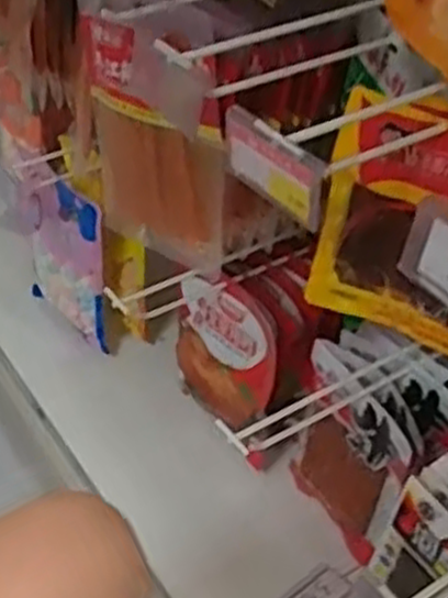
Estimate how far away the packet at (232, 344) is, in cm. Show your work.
Edges: (234, 284), (234, 430)
Physical size ≈ 16.3 cm
Size in the image = 430 - 284 = 146 px
Focal length ≈ 860 px
Distance from the camera = focal length * physical size / size in the image = 860 * 16.3 / 146 = 96.0 cm
